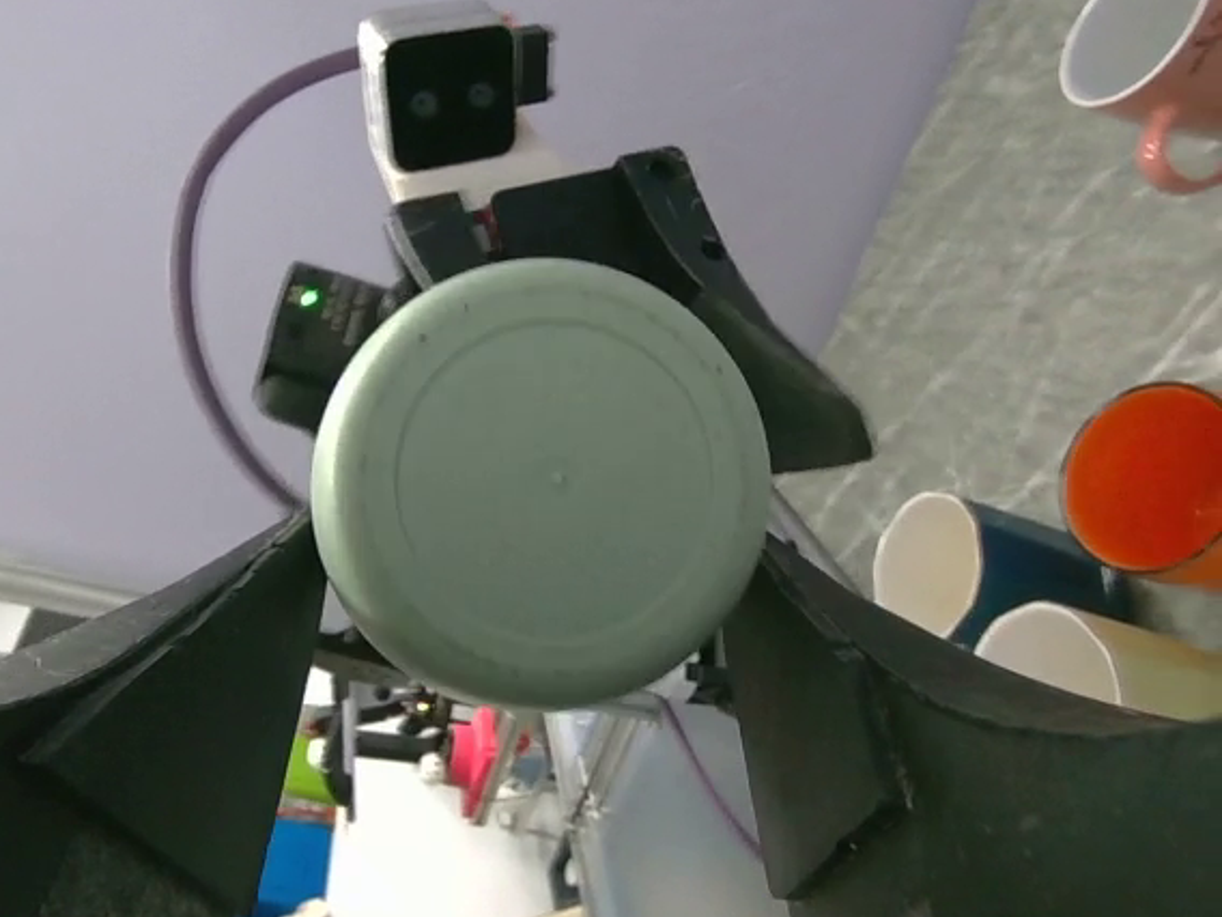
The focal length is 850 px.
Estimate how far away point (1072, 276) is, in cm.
55.0
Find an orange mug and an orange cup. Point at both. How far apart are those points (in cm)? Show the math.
Orange mug: at (1143, 46), depth ≈ 43.8 cm
Orange cup: at (1143, 461), depth ≈ 39.9 cm
Gap across the image ≈ 21.8 cm
Depth gap = 43.8 - 39.9 = 3.9 cm
Distance = sqrt(gap across the image^2 + depth gap^2) = sqrt(21.8^2 + 3.9^2) = 22.1 cm
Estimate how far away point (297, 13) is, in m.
0.693
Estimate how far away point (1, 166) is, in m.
0.707
